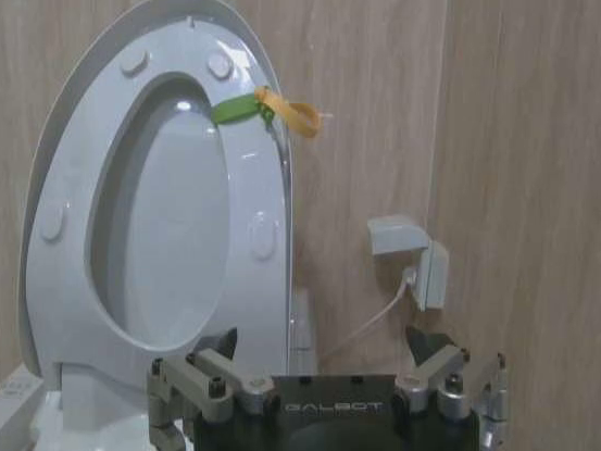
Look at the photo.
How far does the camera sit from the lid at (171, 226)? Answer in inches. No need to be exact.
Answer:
22in
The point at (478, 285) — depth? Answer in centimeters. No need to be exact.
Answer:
55cm
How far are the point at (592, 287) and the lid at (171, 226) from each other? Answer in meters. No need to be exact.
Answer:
0.54m
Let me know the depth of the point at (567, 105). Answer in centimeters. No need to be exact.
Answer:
38cm
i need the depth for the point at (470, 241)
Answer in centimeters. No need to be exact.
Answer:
60cm
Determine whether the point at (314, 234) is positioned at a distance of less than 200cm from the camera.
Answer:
yes
